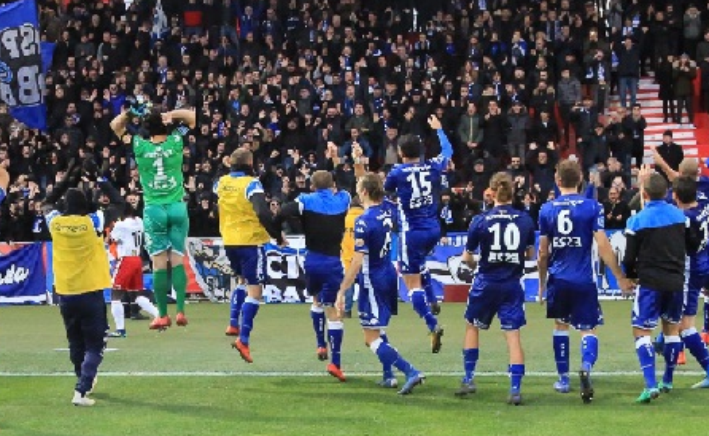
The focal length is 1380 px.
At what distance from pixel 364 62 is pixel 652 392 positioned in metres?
20.3

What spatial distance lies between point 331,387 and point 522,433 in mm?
3378

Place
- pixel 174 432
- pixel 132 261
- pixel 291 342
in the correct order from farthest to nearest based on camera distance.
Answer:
pixel 132 261
pixel 291 342
pixel 174 432

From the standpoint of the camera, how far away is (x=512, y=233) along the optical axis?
42.1ft

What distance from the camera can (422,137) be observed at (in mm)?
30250

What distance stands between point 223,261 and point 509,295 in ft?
52.2

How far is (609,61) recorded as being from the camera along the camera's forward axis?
32.2m

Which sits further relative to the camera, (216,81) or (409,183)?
(216,81)

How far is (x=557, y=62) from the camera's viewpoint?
3199 centimetres

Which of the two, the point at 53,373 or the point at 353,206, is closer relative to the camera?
the point at 53,373

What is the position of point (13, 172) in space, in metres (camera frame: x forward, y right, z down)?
(32.77, -8.15, -1.08)

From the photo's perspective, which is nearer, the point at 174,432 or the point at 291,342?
the point at 174,432

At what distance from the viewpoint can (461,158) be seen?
101 ft

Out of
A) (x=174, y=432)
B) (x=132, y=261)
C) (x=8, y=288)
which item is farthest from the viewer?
(x=8, y=288)

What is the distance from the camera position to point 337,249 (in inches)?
582

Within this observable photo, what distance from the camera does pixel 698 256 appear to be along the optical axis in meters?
15.0

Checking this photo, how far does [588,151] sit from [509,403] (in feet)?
57.6

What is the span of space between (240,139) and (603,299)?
907 cm

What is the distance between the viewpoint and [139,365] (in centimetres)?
1647

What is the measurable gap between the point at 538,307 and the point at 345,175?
6.76 metres

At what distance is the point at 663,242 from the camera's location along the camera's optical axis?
509 inches

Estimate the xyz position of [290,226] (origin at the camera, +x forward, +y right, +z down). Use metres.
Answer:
(28.45, -1.33, 0.18)

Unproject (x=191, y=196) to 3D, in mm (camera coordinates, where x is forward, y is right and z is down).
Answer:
(28999, -3439, -453)
